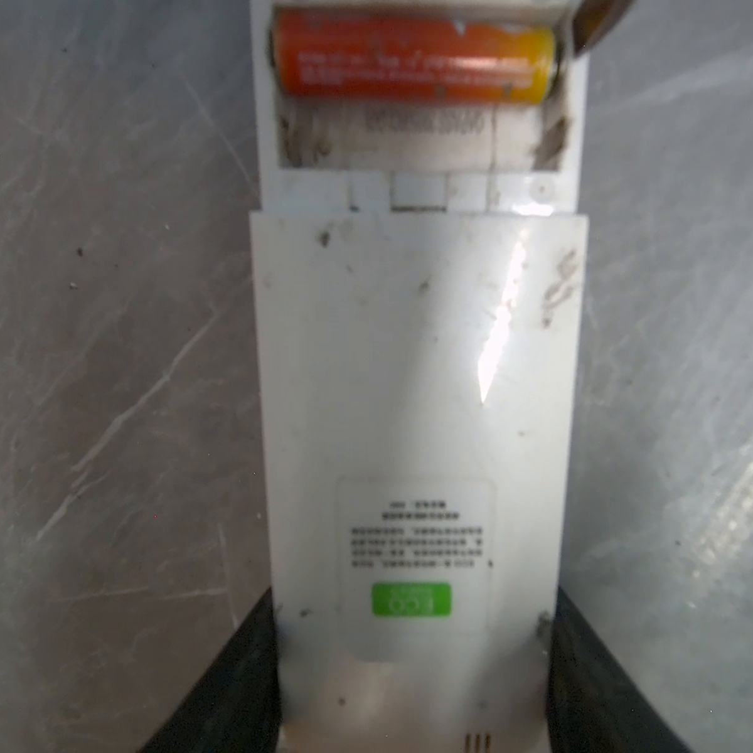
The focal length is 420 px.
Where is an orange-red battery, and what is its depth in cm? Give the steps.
Position in the image: (343, 56)
Endpoints: (271, 51), (557, 66)
Size in the image = √((557 − 271)² + (66 − 51)²) = 286 px
Real size ≈ 4.4 cm
Depth = focal length × real size ÷ size in the image = 420 × 4.4 ÷ 286 = 6.5 cm
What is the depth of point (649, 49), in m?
0.071
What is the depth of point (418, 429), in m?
0.074
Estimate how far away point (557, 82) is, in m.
0.068
